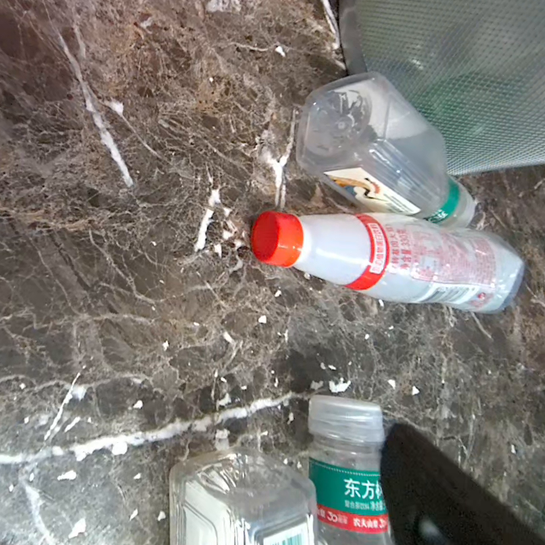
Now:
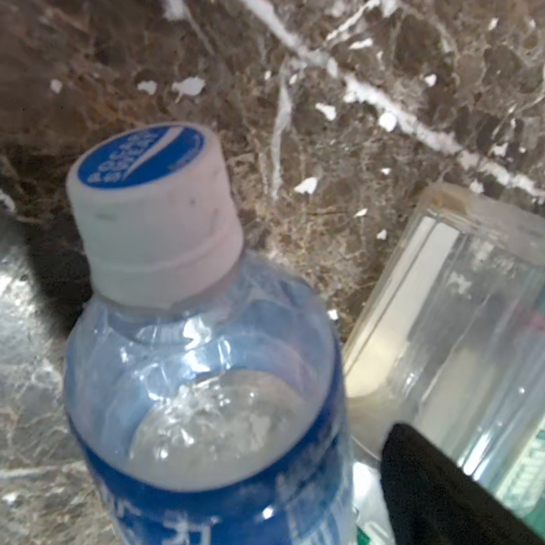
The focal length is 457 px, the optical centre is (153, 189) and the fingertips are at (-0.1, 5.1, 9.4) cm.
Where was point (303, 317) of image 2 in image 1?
out of view
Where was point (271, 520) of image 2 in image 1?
out of view
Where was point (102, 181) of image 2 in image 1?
out of view
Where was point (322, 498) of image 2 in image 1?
out of view
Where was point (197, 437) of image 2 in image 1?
out of view
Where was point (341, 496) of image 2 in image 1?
out of view
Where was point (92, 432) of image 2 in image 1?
out of view
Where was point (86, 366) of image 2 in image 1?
out of view
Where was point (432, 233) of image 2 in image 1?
[199, 491]
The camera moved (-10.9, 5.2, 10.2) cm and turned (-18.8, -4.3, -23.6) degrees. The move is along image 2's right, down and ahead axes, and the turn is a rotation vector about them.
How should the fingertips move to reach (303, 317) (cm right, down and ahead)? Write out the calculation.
In image 1: out of view, so can't triangulate
Depth by eye ≈ 9.2 cm
Right of the camera ≈ 3.1 cm
Down from the camera ≈ 2.4 cm
Offset = (right, down, depth) − fingertips = (3.1, 2.4, 9.2) − (-0.1, 5.1, 9.4) = (3.2, -2.7, -0.2) cm
Would closing now pinch that exact spot? no
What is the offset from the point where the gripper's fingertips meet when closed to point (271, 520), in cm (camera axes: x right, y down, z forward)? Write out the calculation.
In image 1: out of view, so can't triangulate
Depth by eye ≈ 8.3 cm
Right of the camera ≈ 2.2 cm
Down from the camera ≈ 5.6 cm
Offset = (right, down, depth) − fingertips = (2.2, 5.6, 8.3) − (-0.1, 5.1, 9.4) = (2.3, 0.5, -1.1) cm
Would closing now pinch that exact spot? maybe
